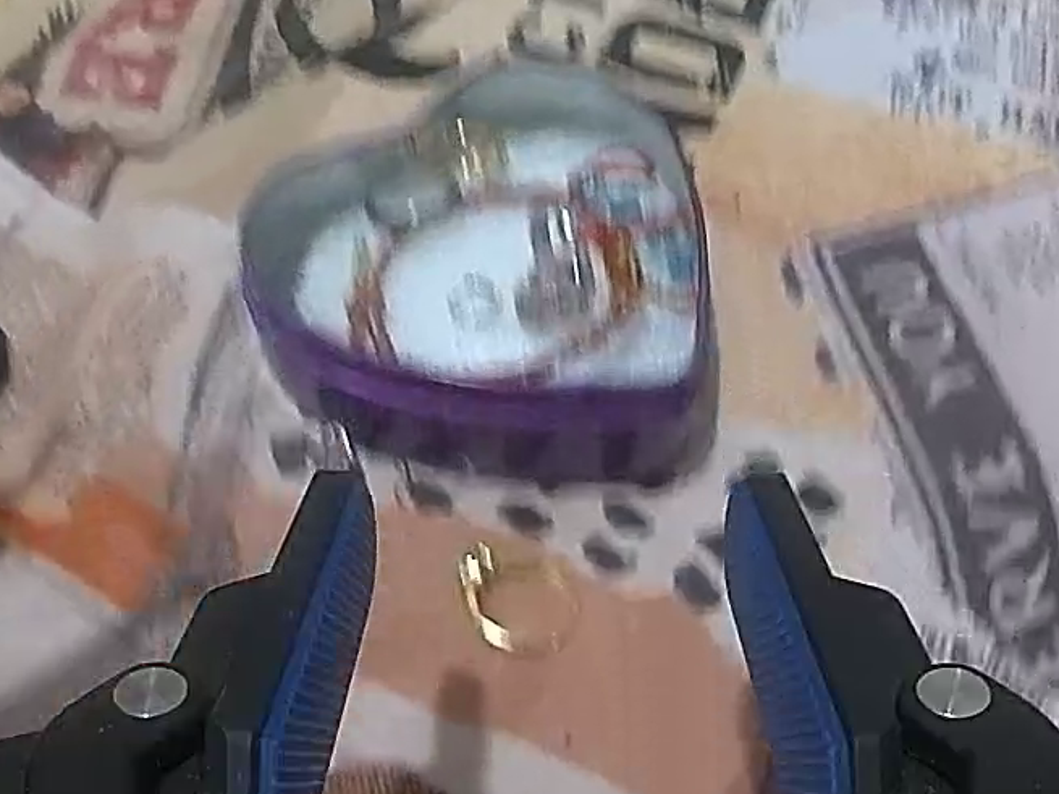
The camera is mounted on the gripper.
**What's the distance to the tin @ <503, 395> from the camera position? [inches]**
Looks like 7.3 inches.

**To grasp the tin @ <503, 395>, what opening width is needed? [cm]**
Approximately 9.6 centimeters.

